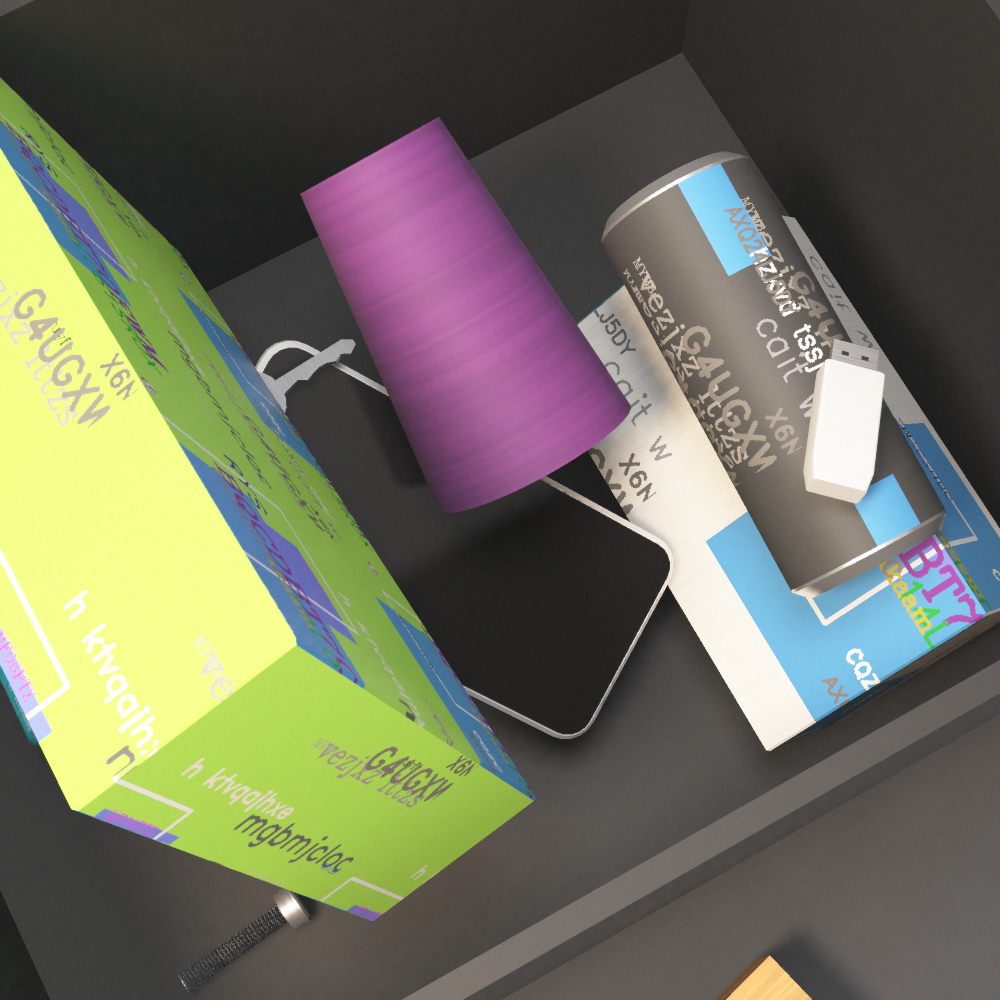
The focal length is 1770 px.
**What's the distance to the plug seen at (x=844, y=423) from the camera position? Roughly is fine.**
51cm

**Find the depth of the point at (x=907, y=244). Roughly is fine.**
62cm

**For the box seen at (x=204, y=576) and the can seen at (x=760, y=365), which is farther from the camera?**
The can

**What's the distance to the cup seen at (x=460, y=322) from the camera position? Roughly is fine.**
52cm

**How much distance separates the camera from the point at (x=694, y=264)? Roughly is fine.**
53cm

